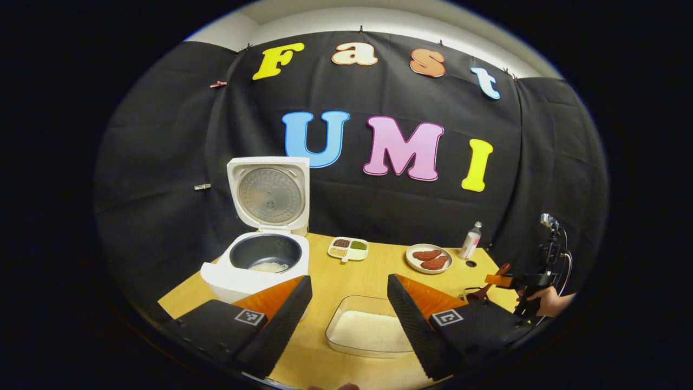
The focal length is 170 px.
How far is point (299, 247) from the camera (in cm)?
45.1
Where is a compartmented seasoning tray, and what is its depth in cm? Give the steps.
Location: (347, 248)
Edge pixels: (328, 247), (367, 253)
Apparent size = sqrt((367 - 328)^2 + (253 - 247)^2) = 39 px
Real size ≈ 16.2 cm
Distance from the camera = focal length * real size / apparent size = 170 * 16.2 / 39 = 70.6 cm
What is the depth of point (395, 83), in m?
0.607
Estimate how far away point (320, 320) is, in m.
0.334
